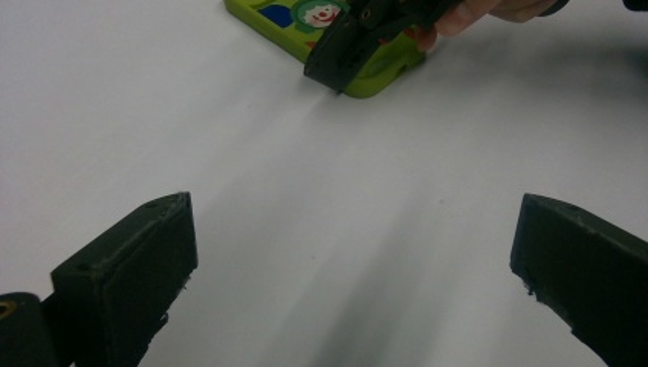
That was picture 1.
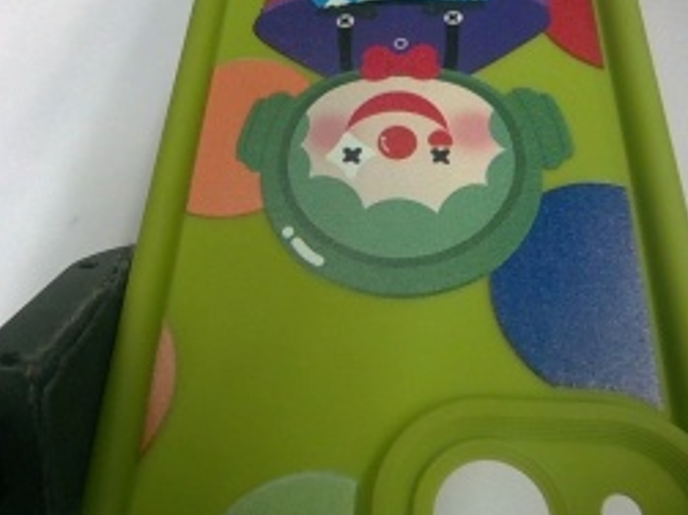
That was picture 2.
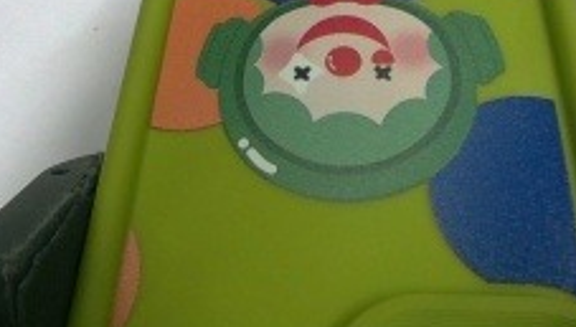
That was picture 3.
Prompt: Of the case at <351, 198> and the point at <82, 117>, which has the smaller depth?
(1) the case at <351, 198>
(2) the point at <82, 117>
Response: 1

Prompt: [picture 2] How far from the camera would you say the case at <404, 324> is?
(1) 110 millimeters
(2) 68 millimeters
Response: 2

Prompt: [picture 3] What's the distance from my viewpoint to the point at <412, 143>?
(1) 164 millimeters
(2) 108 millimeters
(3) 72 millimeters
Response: 3

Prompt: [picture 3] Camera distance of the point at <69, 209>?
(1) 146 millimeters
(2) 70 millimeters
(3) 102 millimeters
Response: 2

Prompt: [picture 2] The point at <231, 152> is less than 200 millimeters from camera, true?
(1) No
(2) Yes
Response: 2

